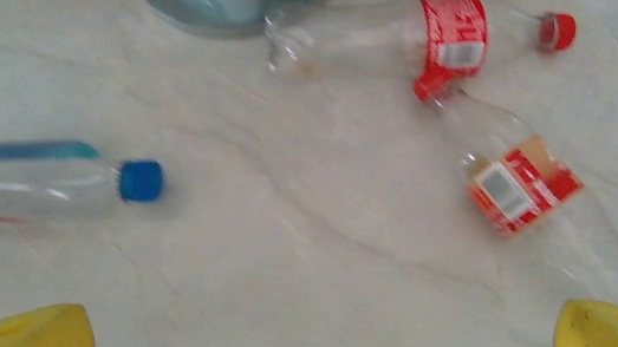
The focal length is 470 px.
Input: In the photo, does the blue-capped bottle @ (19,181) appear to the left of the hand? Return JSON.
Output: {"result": true}
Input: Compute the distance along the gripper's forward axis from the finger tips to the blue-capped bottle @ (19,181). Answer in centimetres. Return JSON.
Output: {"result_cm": 21.4}
